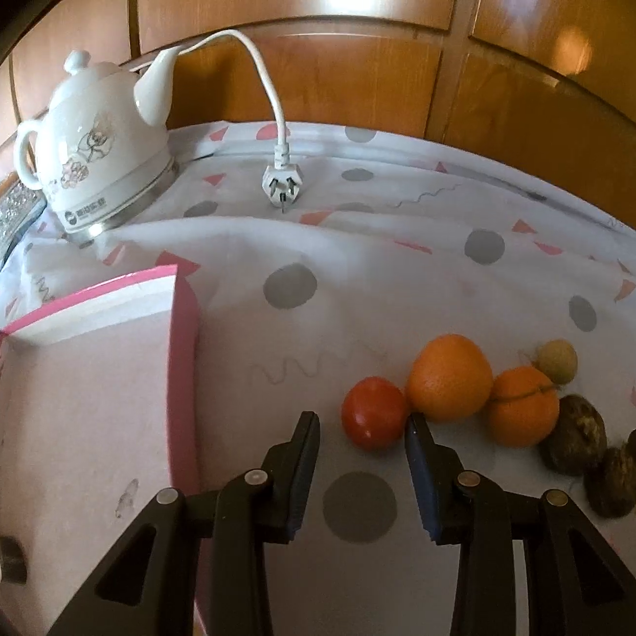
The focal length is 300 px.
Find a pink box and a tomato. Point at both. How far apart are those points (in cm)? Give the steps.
Pink box: at (185, 343), depth ~ 11.9 cm
Tomato: at (374, 414), depth ~ 10.8 cm
Gap across the image ~ 8.8 cm
Depth gap = 11.9 - 10.8 = 1.1 cm
Distance = sqrt(gap across the image**2 + depth gap**2) = sqrt(8.8**2 + 1.1**2) = 8.9 cm
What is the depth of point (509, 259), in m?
0.192
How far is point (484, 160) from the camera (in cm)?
26.1
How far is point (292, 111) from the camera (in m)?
0.254
